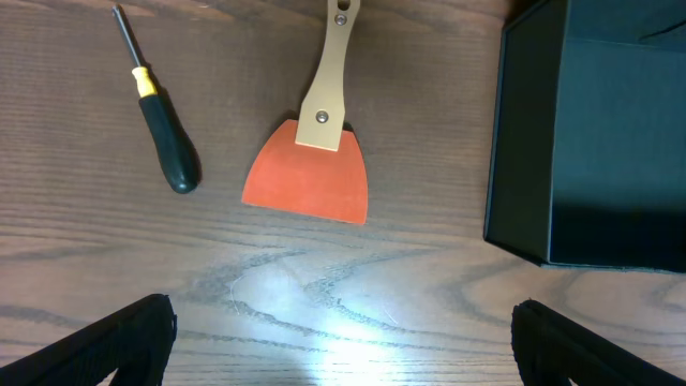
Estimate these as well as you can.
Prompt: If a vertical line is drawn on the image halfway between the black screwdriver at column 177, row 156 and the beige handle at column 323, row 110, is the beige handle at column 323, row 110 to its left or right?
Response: right

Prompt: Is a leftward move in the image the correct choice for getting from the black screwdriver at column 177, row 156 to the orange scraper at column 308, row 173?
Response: no

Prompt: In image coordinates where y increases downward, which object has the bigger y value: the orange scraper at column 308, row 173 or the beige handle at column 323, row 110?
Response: the orange scraper

